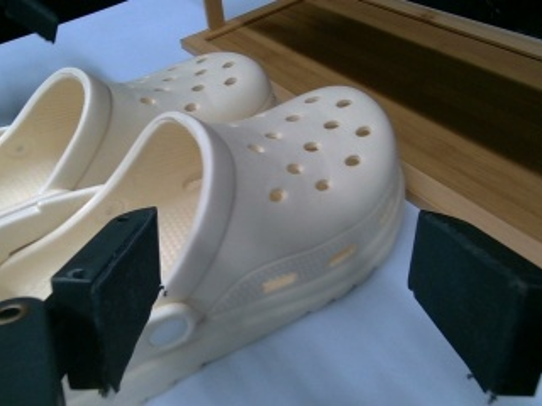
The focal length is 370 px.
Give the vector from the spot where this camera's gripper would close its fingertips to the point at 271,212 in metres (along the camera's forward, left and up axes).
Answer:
(0.050, 0.002, 0.002)

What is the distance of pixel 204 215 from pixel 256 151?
0.049m

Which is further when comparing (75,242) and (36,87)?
(36,87)

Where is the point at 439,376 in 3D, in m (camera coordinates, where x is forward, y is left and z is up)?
(0.177, -0.079, -0.082)

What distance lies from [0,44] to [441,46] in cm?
55.0

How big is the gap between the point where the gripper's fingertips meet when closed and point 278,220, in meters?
0.051

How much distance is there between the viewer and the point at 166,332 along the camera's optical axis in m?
0.146

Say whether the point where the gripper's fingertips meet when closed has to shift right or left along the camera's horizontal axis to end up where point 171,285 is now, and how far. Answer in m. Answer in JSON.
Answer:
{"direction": "left", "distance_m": 0.041}

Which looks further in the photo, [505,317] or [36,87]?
[36,87]

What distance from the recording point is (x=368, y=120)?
0.206 metres

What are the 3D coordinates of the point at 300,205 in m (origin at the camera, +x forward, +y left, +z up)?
(0.171, -0.013, -0.001)

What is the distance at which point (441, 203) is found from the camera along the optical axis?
0.237 m

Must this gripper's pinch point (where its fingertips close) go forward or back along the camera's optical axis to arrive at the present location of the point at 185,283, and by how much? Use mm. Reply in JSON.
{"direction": "forward", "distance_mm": 33}

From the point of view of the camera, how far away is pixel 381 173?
0.194 meters

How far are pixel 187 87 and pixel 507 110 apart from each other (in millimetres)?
243

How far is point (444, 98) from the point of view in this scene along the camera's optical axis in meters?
0.308

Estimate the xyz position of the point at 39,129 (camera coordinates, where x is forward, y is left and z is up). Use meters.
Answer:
(0.221, 0.145, 0.046)

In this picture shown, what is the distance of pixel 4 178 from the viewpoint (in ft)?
0.732

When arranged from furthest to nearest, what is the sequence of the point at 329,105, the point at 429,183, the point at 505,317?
the point at 429,183 > the point at 329,105 > the point at 505,317

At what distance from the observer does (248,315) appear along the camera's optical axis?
175 mm

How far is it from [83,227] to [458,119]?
0.898ft

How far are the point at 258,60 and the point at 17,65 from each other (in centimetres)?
30.7

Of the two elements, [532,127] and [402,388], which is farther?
[532,127]

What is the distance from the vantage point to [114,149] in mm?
197

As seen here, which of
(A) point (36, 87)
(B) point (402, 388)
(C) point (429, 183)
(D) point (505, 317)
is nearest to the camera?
(D) point (505, 317)

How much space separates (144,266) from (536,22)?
6.850 feet

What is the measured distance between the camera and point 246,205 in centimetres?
15.5
